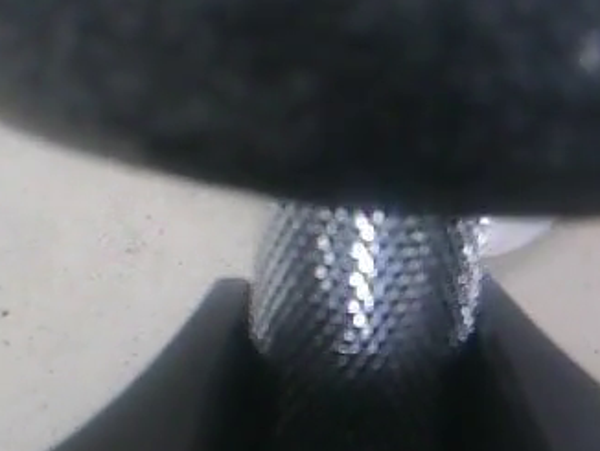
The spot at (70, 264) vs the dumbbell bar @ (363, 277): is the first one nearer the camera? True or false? false
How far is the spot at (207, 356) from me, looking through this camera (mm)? The spot at (207, 356) sits about 99 mm away.
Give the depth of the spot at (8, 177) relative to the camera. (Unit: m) The camera is 0.300 m from the spot at (8, 177).
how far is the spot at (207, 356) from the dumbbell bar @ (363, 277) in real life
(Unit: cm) 1.9 cm or so.
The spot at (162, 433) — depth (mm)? The camera is 84 mm from the spot at (162, 433).
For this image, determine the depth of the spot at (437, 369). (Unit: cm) I'd say 10.2 cm.
